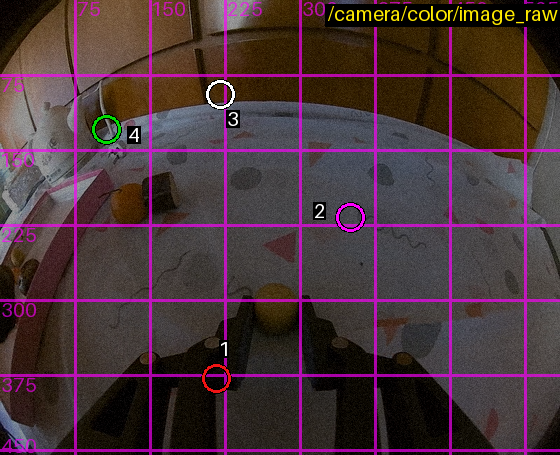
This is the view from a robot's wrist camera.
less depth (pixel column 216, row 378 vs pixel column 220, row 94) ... pixel column 216, row 378
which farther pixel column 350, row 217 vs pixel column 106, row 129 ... pixel column 106, row 129
